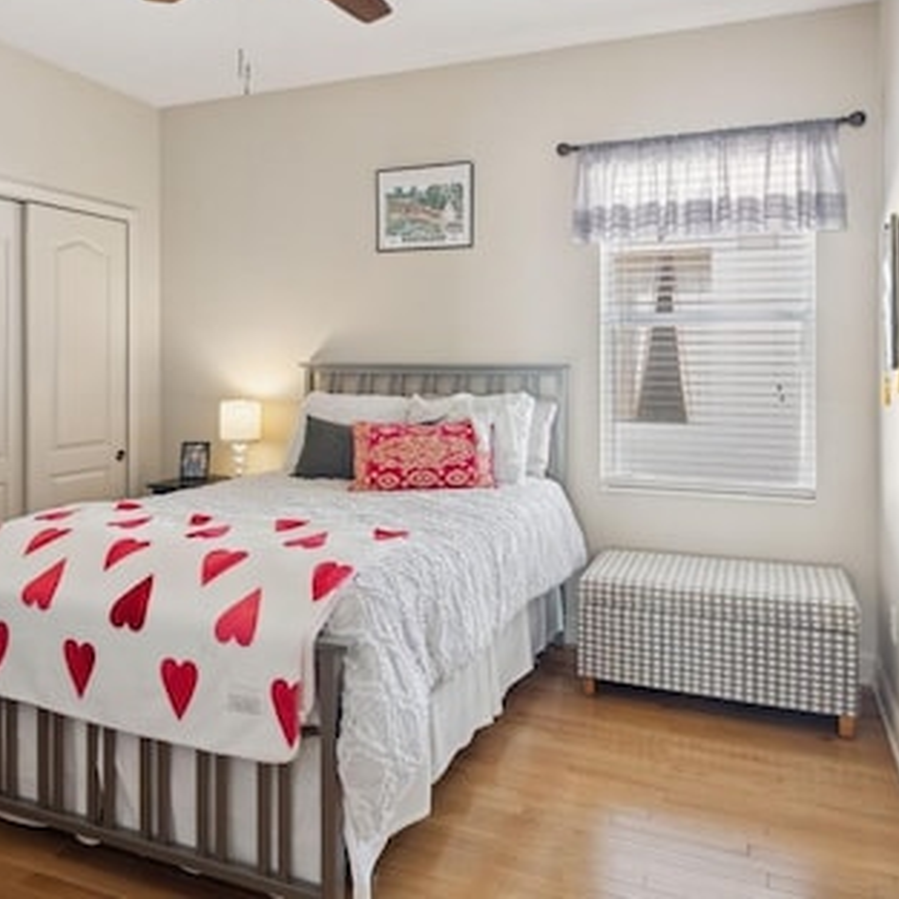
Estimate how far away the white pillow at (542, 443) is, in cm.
355.6
